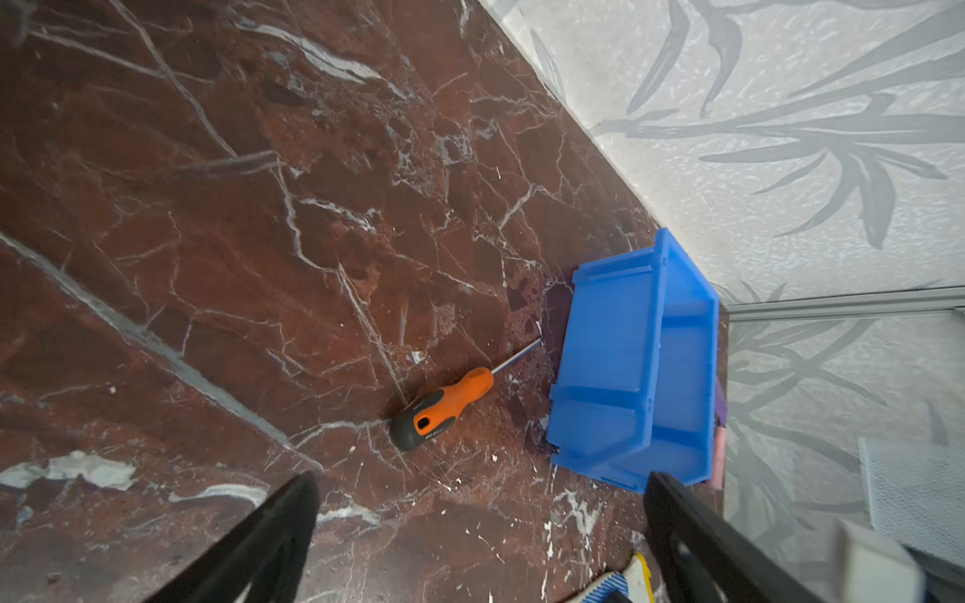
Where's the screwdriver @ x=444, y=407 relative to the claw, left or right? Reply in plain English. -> To reach the screwdriver @ x=444, y=407, the hand has to go left.
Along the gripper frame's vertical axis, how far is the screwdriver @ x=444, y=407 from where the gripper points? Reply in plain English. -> In gripper coordinates, the vertical correction needed to align with the screwdriver @ x=444, y=407 is 10.0 cm down.
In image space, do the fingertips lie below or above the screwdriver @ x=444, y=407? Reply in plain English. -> In the 2D image, the fingertips are below the screwdriver @ x=444, y=407.
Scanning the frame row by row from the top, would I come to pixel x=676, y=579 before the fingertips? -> No.
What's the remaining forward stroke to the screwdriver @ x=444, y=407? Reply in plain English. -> The screwdriver @ x=444, y=407 lies ahead of the gripper tips, along the gripper axis, by 13.9 cm.
